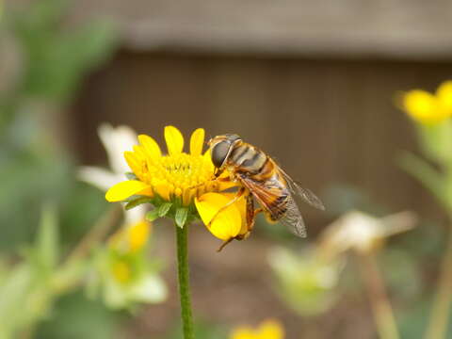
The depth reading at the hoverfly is 15.7 cm.
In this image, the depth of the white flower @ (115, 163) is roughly 22.0 cm.
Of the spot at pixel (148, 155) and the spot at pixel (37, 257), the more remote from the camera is the spot at pixel (37, 257).
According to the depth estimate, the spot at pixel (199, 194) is 14.5 cm from the camera.
